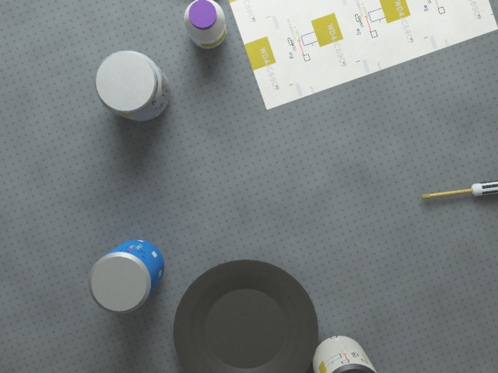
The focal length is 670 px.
Input: Based on this photo, what's the distance between the bottle seen at (205, 23) and the plate seen at (245, 321), in cm? Round it.
Output: 36 cm
Input: In terms of distance from the camera, does point (105, 272) exceed point (372, 17)? True or false?
Output: false
Input: Tell me the distance from the camera to the can seen at (126, 276). Measure in cm. Round it.
Output: 71 cm
Input: If you stretched a string from the jar seen at (132, 85) straight to the can seen at (126, 276), how long would it be, in cm? Round it.
Output: 20 cm
Input: i need the depth for point (447, 39)
Measure in cm. Round it.
Output: 82 cm
Input: Estimate, in the real 3D scene, the distance from point (101, 245) to point (372, 17). Measure in cm. Round it.
Output: 43 cm
Input: Between point (457, 217) and point (105, 272), what's the distance, in cm? Round it.
Output: 43 cm
Input: the depth at the plate seen at (245, 321), in cm? Round it.
Output: 83 cm
